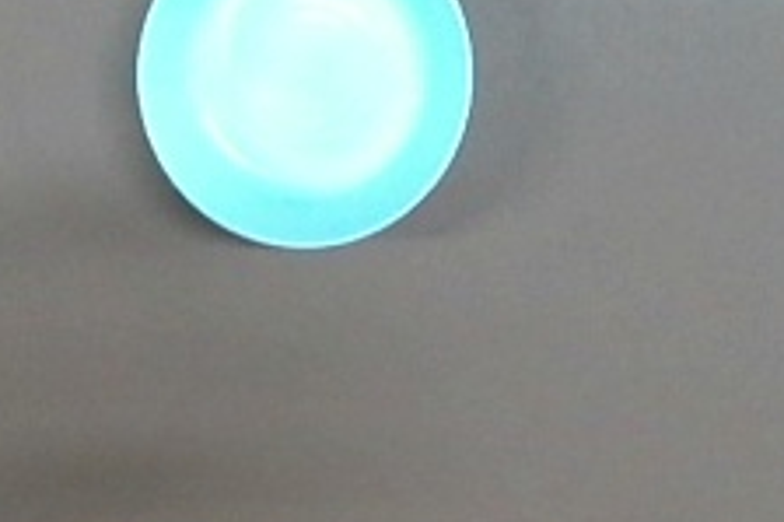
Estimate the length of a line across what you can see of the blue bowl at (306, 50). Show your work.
Real size ≈ 12.2 cm
Opposite edges: (138, 75), (470, 75)
Apparent size = 470 − 138 = 332 px
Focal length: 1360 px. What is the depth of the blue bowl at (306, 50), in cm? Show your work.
Distance from the camera = focal length × real size ÷ apparent size = 1360 × 12.2 ÷ 332 = 50.0 cm
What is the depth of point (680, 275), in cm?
53.2
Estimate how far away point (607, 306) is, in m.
0.538
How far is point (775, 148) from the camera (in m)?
0.514
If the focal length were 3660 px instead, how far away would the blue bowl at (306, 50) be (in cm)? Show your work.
Distance from the camera = focal length × real size ÷ apparent size = 3660 × 12.2 ÷ 332 = 134.5 cm
